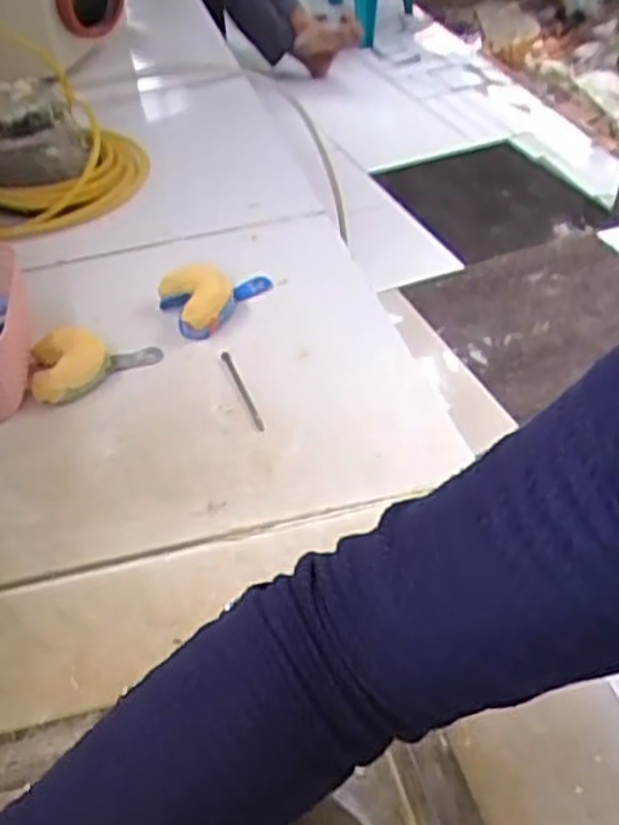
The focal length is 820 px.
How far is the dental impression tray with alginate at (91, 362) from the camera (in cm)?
70.9
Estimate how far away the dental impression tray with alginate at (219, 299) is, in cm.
76.9
